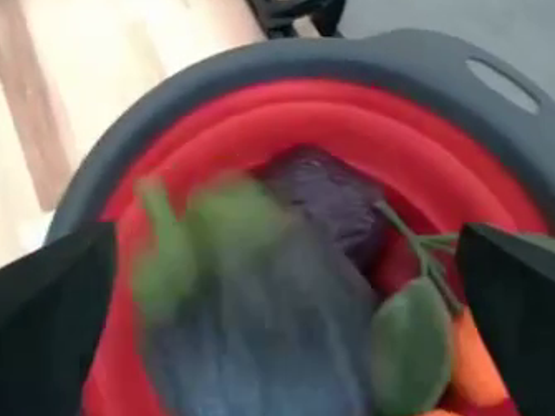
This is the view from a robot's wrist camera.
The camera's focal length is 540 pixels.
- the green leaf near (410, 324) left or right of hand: right
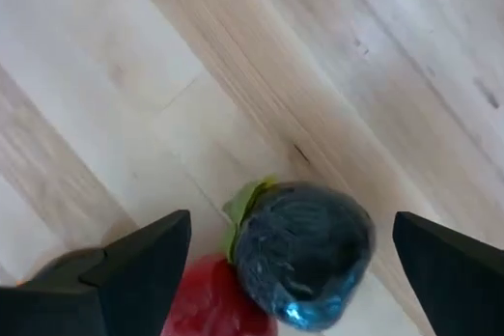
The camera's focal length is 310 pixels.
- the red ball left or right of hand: left
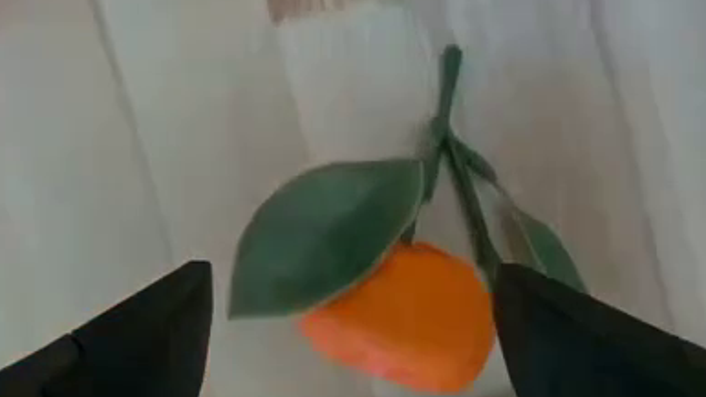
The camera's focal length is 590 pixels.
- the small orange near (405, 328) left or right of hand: right
